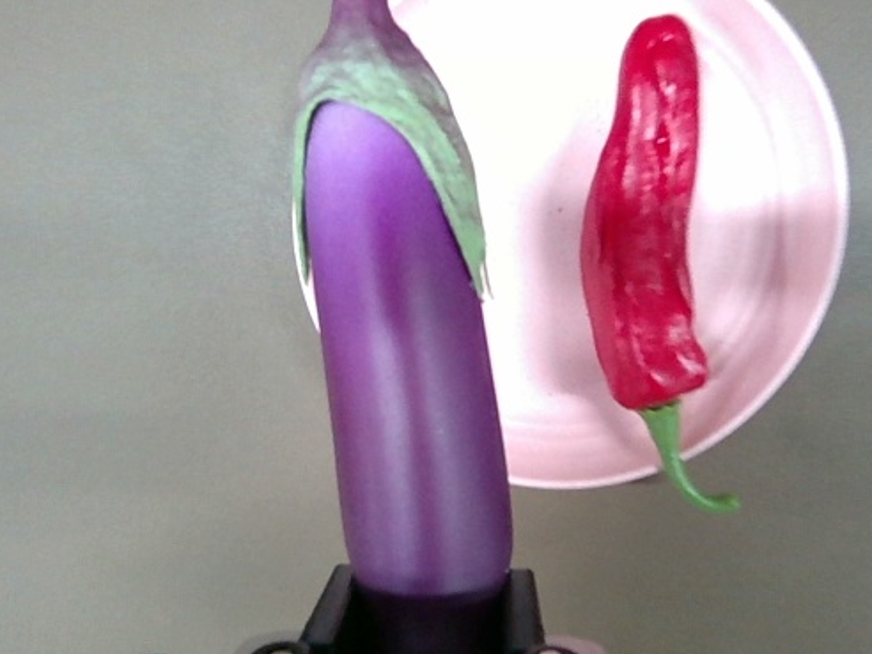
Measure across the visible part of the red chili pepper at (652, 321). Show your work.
Real size ~ 15.5 cm
Endpoints: (628, 41), (666, 473)
Size in pixels = sqrt((666 - 628)**2 + (473 - 41)**2) = 434 px
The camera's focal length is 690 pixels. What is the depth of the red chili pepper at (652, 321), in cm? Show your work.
Distance from the camera = focal length * real size / size in pixels = 690 * 15.5 / 434 = 24.6 cm
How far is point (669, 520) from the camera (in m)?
0.30
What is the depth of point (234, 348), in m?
0.29
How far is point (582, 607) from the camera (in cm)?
30.8
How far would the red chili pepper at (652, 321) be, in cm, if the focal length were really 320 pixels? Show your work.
Distance from the camera = focal length * real size / size in pixels = 320 * 15.5 / 434 = 11.4 cm
